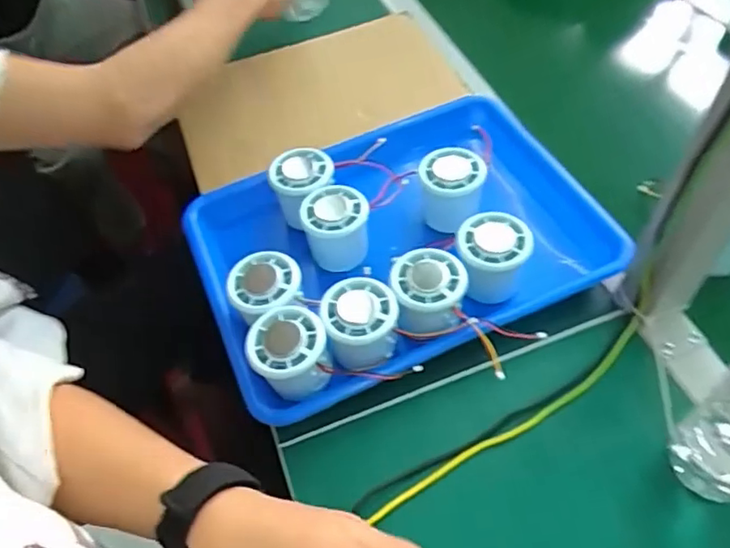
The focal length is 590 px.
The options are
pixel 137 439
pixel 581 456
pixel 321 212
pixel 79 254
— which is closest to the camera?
pixel 137 439

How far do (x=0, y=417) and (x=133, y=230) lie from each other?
88.5 centimetres

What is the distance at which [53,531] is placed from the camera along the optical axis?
0.287m

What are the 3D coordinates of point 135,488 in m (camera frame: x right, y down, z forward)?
(-0.137, 0.128, 0.351)

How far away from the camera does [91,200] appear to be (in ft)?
3.570

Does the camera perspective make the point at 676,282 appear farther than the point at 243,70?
No

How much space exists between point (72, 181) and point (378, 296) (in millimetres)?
826

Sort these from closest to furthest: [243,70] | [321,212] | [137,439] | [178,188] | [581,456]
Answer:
1. [137,439]
2. [581,456]
3. [321,212]
4. [243,70]
5. [178,188]

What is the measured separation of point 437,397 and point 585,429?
109mm

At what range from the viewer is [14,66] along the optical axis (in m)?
0.461

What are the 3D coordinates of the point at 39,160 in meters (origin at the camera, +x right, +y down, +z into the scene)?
(-0.553, -0.193, 0.995)

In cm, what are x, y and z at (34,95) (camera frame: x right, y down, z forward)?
(-27.5, -14.8, 48.7)

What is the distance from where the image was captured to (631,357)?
17.88 inches

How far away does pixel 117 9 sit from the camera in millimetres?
1141

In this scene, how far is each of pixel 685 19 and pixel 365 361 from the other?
1.461 metres

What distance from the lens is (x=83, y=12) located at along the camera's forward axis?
3.716ft

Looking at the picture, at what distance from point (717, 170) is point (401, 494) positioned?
0.285 m

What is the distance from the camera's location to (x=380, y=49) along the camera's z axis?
700mm

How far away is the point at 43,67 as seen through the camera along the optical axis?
1.499 ft

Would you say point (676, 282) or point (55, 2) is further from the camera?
point (55, 2)

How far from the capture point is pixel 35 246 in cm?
104.2

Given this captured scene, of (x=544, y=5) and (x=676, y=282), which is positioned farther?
(x=544, y=5)
